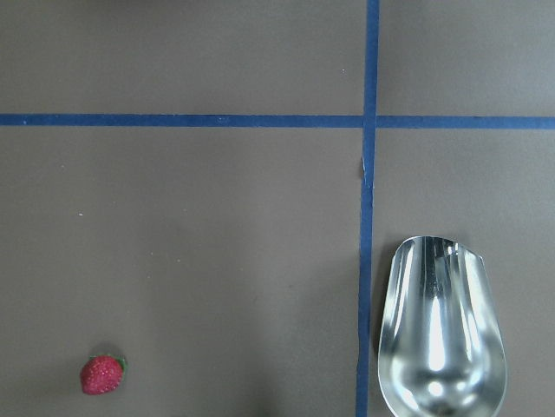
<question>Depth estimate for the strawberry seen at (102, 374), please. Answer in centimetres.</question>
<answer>32.3 cm</answer>
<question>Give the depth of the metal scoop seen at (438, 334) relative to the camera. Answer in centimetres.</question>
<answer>32.3 cm</answer>
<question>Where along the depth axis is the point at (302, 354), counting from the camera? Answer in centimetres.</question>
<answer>34.2 cm</answer>
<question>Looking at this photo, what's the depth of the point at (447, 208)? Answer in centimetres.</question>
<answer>33.2 cm</answer>
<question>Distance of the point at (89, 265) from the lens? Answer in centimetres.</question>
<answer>34.1 cm</answer>
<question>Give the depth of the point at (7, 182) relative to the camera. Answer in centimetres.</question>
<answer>33.7 cm</answer>
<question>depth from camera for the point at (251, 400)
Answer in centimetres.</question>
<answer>34.6 cm</answer>
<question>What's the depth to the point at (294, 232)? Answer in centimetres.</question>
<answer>33.6 cm</answer>
